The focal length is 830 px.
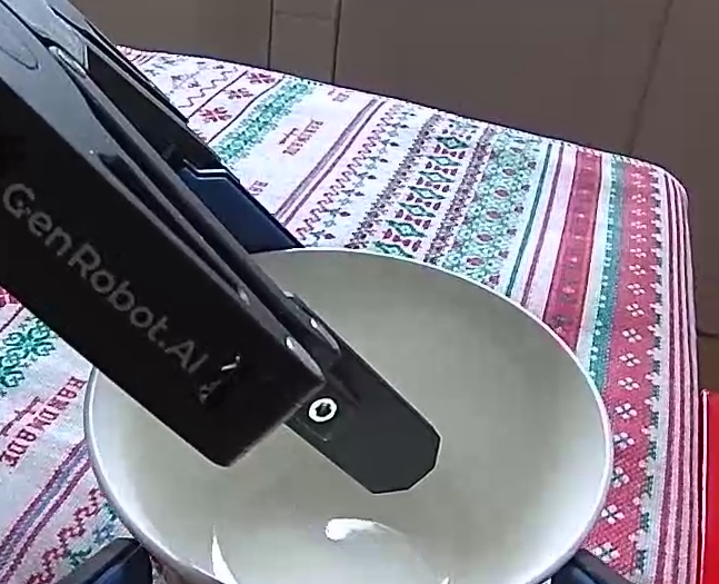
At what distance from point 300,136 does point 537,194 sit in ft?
0.379

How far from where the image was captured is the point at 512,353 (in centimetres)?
18.1

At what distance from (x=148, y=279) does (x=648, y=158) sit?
948 millimetres

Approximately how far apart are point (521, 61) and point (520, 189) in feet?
2.025

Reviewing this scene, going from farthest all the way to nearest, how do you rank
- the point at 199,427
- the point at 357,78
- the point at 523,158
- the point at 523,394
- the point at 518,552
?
the point at 357,78, the point at 523,158, the point at 523,394, the point at 518,552, the point at 199,427

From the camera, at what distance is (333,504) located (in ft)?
0.592

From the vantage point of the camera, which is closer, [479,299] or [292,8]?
[479,299]

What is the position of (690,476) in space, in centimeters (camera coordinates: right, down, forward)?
(10.2, 5.5, 23.6)

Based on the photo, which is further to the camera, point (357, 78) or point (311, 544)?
point (357, 78)

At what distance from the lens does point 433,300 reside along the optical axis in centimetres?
19.1

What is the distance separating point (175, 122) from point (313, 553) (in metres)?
0.104

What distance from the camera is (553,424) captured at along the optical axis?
168mm

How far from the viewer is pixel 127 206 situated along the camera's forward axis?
98mm

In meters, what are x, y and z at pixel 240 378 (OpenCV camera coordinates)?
(-0.016, 0.012, 0.112)

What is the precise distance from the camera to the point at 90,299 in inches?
4.00

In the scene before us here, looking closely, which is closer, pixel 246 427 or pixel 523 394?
pixel 246 427

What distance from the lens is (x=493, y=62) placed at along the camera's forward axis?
949 millimetres

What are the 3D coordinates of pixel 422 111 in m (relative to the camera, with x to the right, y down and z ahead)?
(0.033, -0.096, 0.432)

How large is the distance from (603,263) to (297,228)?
12.3cm

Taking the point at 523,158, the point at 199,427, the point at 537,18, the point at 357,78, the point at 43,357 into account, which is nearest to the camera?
the point at 199,427

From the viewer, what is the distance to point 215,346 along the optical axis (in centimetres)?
10.9

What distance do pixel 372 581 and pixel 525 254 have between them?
18.7 centimetres

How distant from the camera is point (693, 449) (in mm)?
248
